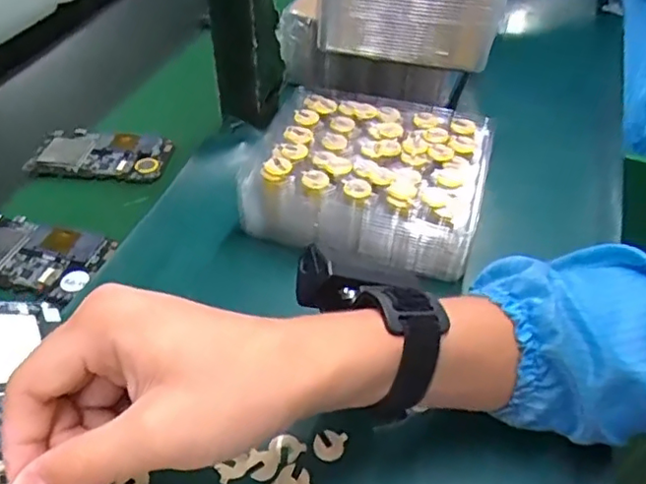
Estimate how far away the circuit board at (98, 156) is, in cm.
55.0
